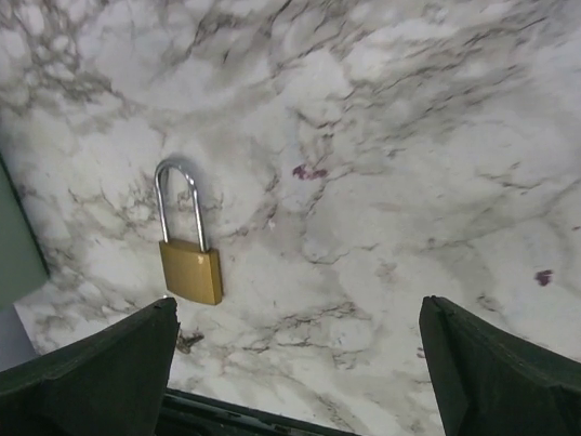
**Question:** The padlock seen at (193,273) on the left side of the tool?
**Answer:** yes

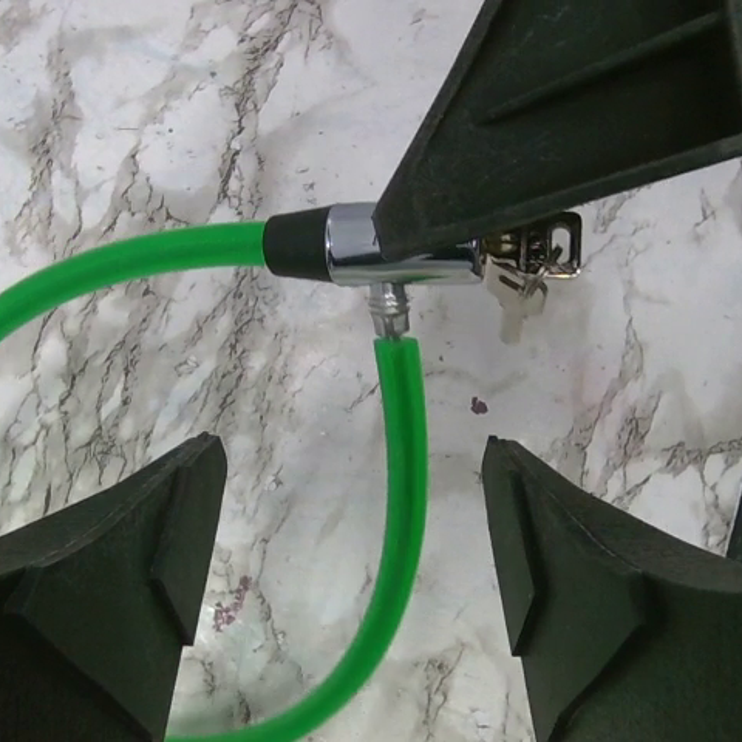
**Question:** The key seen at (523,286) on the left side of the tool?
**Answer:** no

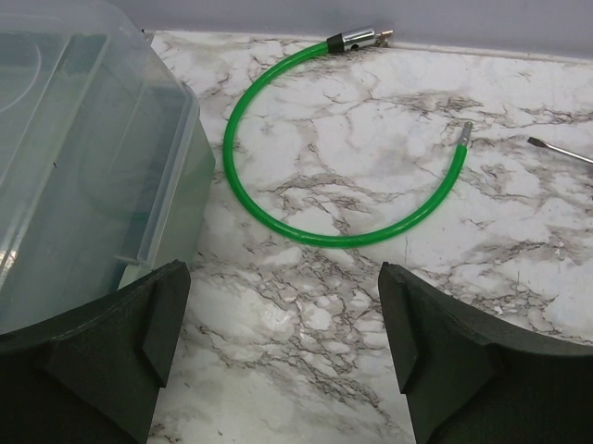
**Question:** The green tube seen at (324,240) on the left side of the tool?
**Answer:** no

